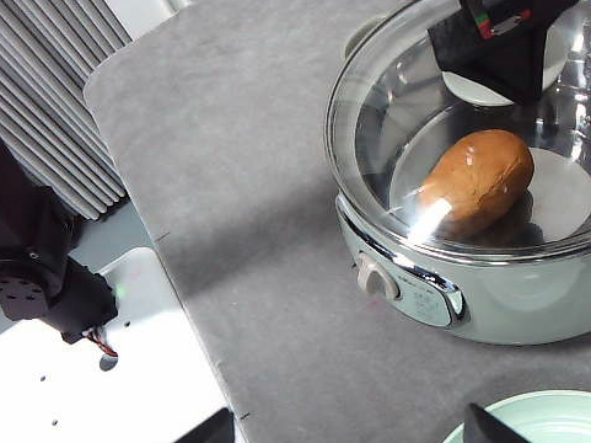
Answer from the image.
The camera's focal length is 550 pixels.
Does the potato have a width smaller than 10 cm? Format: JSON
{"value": true}
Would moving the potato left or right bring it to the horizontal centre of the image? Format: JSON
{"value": "left"}
